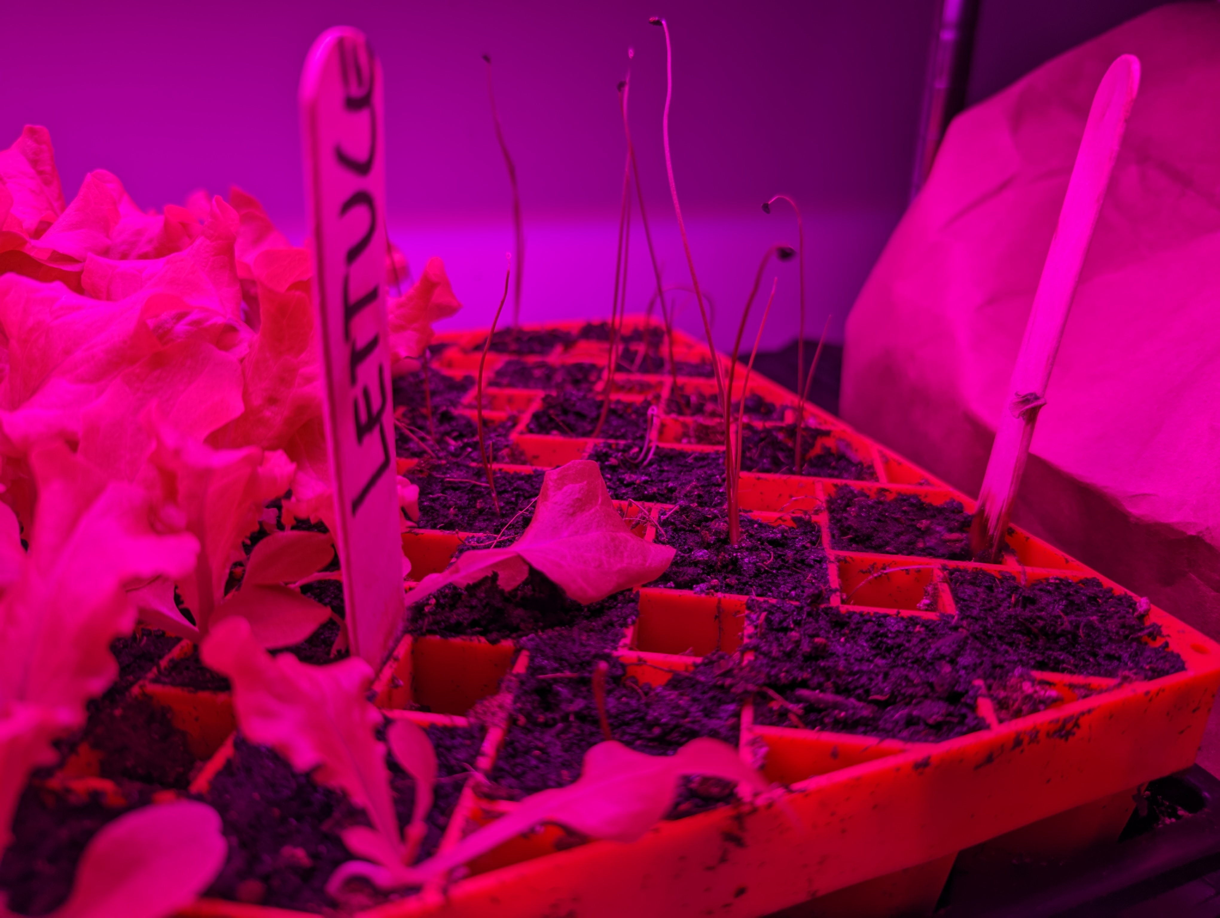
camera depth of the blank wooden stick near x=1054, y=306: 25.1 centimeters
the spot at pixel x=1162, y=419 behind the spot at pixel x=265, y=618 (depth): 9.0 centimeters
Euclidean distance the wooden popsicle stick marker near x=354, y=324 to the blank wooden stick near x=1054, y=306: 16.9 centimeters
